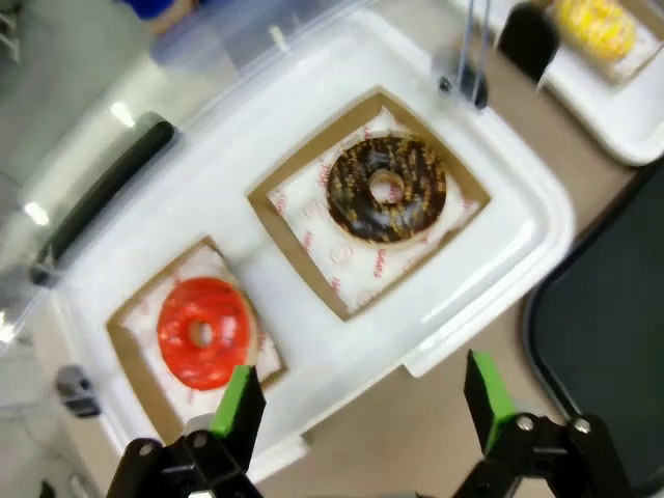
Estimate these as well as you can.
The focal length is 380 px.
Input: what depth is the surface at (564, 343) at
Use m. Round it. Tell me briefly.
Output: 0.26 meters from the camera.
Input: Is the surface at (51, 365) less than 0.16 meters away from where the picture was taken?
Output: No.
Input: What is the Euclidean distance between the surface at (623, 275) and the surface at (209, 198)? Use m. Round it. Tell me briefly.
Output: The distance is about 0.38 meters.
Input: In this photo, does the surface at (623, 275) lie less than 0.42 meters from the point the shot was taken from?
Output: Yes.
